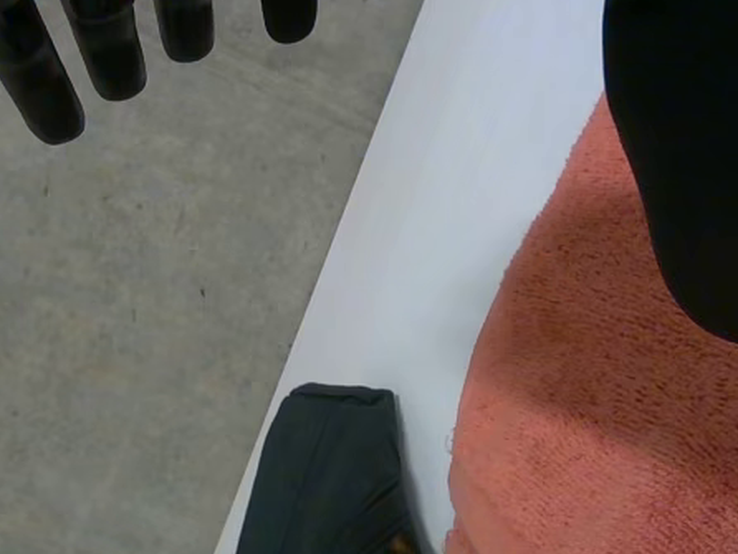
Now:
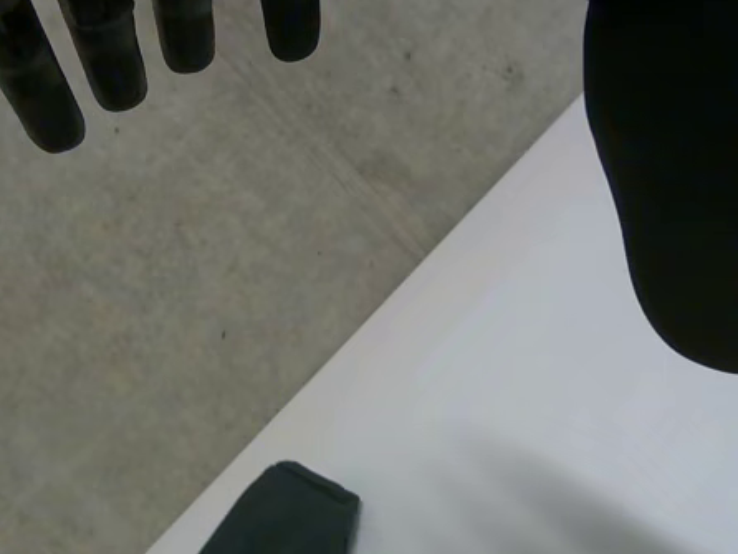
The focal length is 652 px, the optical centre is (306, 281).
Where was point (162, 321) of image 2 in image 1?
[134, 304]
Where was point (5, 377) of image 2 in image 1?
[0, 426]
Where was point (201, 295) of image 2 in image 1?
[160, 261]
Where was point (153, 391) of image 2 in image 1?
[155, 377]
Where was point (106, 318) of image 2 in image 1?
[75, 324]
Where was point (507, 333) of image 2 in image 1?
[481, 150]
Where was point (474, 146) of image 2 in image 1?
out of view
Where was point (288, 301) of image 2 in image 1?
[253, 230]
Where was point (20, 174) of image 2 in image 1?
out of view
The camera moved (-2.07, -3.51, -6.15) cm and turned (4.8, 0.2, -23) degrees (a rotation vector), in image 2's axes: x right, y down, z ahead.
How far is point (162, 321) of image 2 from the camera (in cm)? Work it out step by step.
Match in image 1: (134, 304)
Lens distortion: small
With the camera's turn undone = (134, 304) rotated by (-4.8, -0.2, 23) degrees = (125, 288)
Shift in x = 125 - 162 = -37 px
Pixels from centre = 125 - 306 = -181 px
Depth = (focal length × move right - pixels from centre × move ahead) / shift = (652 × (-2.07) - (-181) × (-6.15)) / (-37) = (-1349.64 - 1113.15) / (-37) = -2462.79 / (-37) = 66.6 cm
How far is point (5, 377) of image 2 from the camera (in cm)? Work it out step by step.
Match in image 1: (0, 426)
Lens distortion: small
With the camera's turn undone = (0, 426) rotated by (-4.8, -0.2, 23) degrees = (-51, 348)
Shift in x = -51 - 5 = -56 px
Pixels from centre = -51 - 306 = -357 px
Depth = (focal length × move right - pixels from centre × move ahead) / shift = (652 × (-2.07) - (-357) × (-6.15)) / (-56) = (-1349.64 - 2195.55) / (-56) = -3545.19 / (-56) = 63.3 cm
